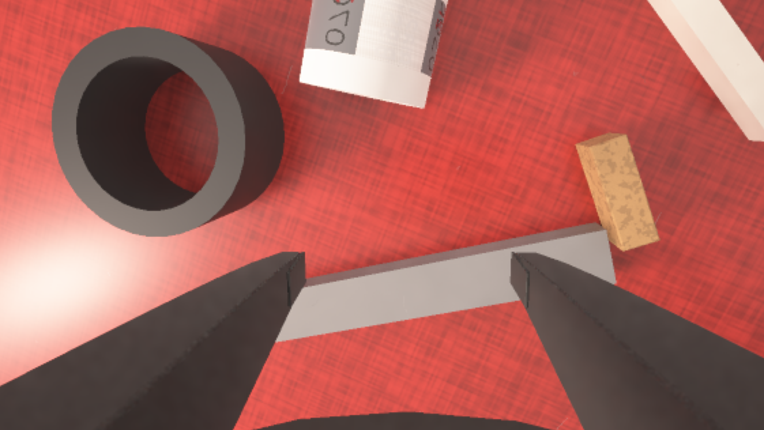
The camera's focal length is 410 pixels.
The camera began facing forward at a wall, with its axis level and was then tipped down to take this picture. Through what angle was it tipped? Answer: around 74 deg
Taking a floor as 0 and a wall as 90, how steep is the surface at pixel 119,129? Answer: around 90 deg
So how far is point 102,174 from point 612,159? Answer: around 259 mm
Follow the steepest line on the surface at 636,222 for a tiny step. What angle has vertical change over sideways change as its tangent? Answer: around 0 deg
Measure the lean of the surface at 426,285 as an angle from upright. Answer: around 90 deg
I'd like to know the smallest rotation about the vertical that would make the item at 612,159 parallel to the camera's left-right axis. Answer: around 69 deg
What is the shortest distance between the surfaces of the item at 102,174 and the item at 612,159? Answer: around 165 mm
